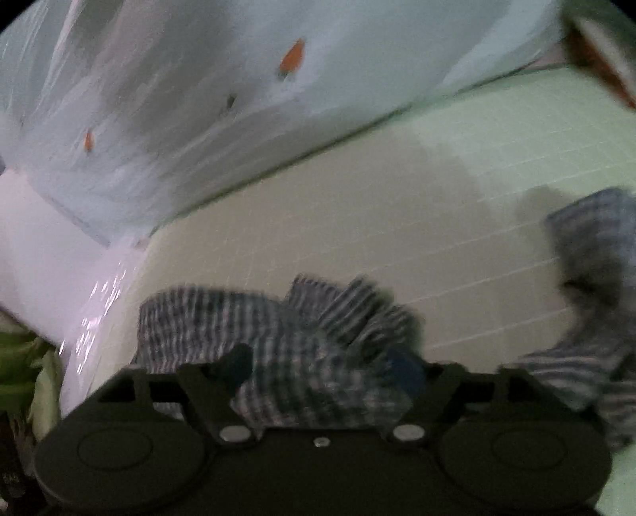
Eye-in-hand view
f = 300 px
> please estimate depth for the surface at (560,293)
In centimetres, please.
16.8 centimeters
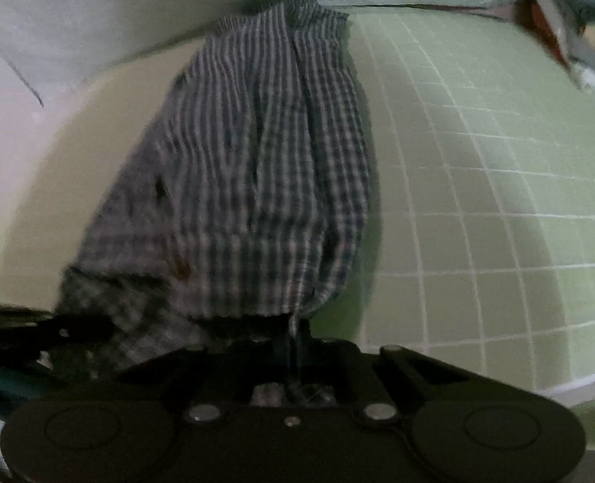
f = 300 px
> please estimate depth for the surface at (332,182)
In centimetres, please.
21.3 centimeters
